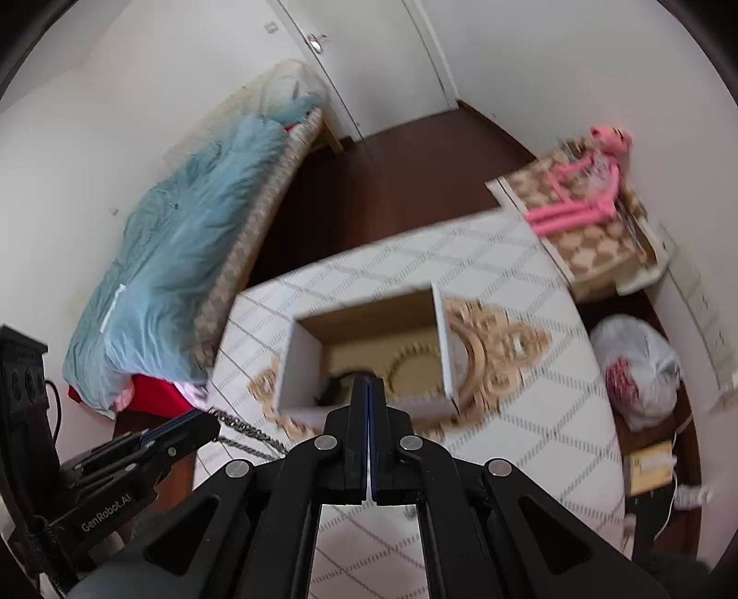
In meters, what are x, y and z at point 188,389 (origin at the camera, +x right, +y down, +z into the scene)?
(-0.400, 0.170, 0.531)

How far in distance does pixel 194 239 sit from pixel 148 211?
147.7 centimetres

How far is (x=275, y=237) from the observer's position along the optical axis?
163.3cm

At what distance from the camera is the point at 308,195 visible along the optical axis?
1.796 meters

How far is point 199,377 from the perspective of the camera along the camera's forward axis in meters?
0.520

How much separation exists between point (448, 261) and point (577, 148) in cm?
68.3

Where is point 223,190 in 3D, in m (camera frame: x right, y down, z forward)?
(-0.461, -0.391, 0.767)

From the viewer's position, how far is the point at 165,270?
537 millimetres

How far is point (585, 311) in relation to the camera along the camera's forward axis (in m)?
0.633

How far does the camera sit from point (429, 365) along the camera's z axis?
310 mm

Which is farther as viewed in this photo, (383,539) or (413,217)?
(413,217)

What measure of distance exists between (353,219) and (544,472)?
4.455ft

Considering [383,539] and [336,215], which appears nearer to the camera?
[383,539]

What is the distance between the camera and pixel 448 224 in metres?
0.426

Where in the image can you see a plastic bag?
[641,373]

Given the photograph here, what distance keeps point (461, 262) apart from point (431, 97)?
2205mm

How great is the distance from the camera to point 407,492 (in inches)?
2.63

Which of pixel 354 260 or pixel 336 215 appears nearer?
pixel 354 260

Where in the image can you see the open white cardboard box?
(442,349)
